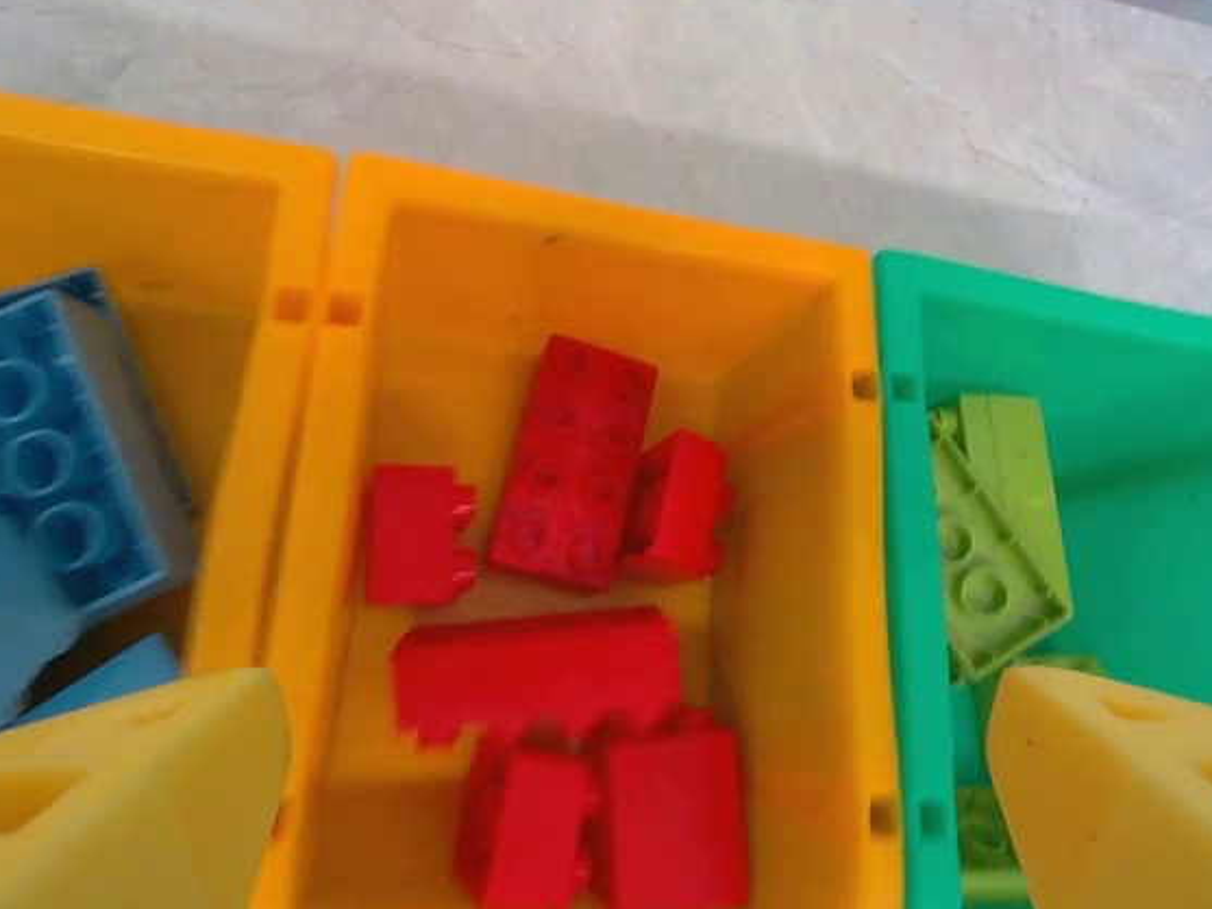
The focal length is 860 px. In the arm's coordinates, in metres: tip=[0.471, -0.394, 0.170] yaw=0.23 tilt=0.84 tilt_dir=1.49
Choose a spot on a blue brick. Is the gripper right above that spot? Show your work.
Blue brick: at (51, 442)
Going straight down, the gripper lands at: (479, 700)
Offset right in the picture ≈ -0.090 m
Offset up in the picture ≈ 0.050 m
Picture right, in the arm's axes = (cos(yaw), sin(yaw)) = (cos(0.23), sin(0.23)) = (0.974, 0.228)
Picture up, in the arm's axes = (-sin(yaw), cos(yaw)) = (-0.228, 0.974)
Move = offset right * picture right + offset up * picture up = -0.090 * (0.974, 0.228) + 0.050 * (-0.228, 0.974) = (-0.099, 0.028) m
New position = tip + move = (0.471, -0.394) + (-0.099, 0.028) = (0.372, -0.366) m
Length of the move = sqrt((-0.099)^2 + 0.028^2) = 0.103 m
Lined up (within 0.02 m)? 0.103 >= 0.02, so no
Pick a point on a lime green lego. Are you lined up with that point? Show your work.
Lime green lego: at (1004, 607)
Going straight down, the gripper lands at: (479, 700)
Offset right in the picture ≈ 0.133 m
Offset up in the picture ≈ 0.021 m
Picture right, in the arm's axes = (cos(yaw), sin(yaw)) = (cos(0.23), sin(0.23)) = (0.974, 0.228)
Picture up, in the arm's axes = (-sin(yaw), cos(yaw)) = (-0.228, 0.974)
Move = offset right * picture right + offset up * picture up = 0.133 * (0.974, 0.228) + 0.021 * (-0.228, 0.974) = (0.125, 0.051) m
New position = tip + move = (0.471, -0.394) + (0.125, 0.051) = (0.596, -0.343) m
Length of the move = sqrt(0.125^2 + 0.051^2) = 0.135 m
Lined up (within 0.02 m)? 0.135 >= 0.02, so no
